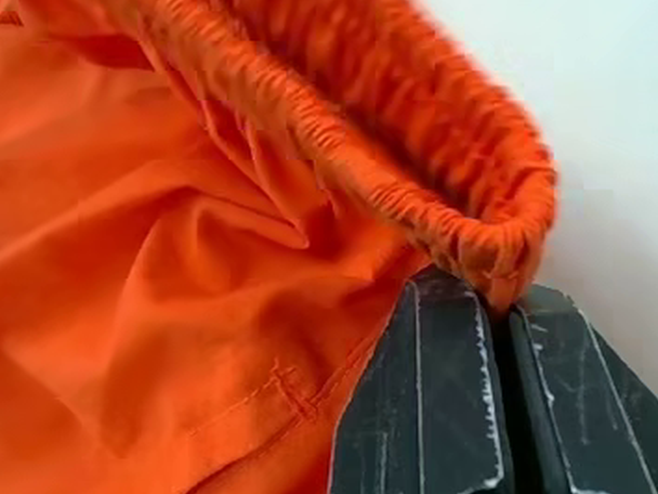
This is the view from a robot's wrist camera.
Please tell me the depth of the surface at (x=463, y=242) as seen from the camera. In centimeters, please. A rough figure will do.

7 centimeters, roughly.

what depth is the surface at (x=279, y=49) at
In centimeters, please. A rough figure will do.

Somewhere near 11 centimeters.

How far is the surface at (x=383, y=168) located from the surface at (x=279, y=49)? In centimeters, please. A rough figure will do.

It comes to 4 centimeters.

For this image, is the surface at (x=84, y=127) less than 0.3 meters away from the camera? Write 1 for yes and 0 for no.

1

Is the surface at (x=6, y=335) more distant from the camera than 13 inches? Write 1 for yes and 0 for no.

0

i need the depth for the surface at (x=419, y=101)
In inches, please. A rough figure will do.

About 4 inches.

